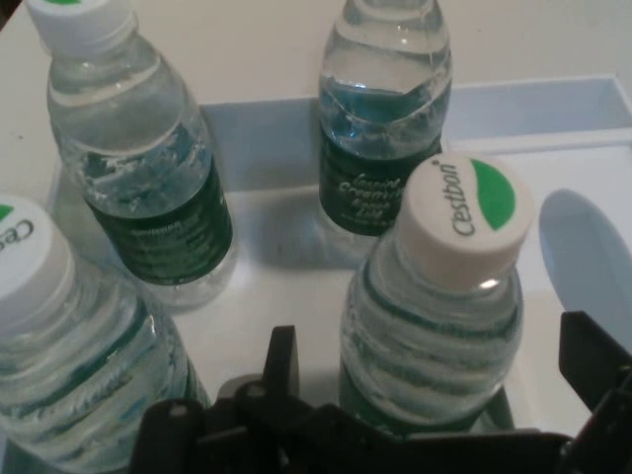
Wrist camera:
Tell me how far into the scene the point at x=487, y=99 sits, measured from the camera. 33.6 cm
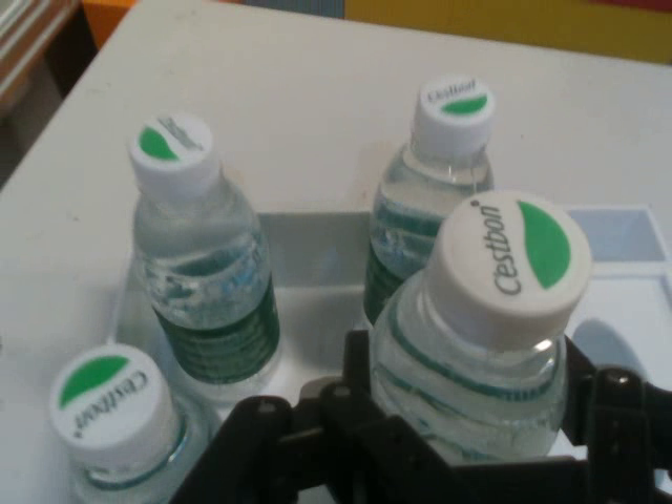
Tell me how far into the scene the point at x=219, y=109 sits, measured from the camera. 53.4 cm
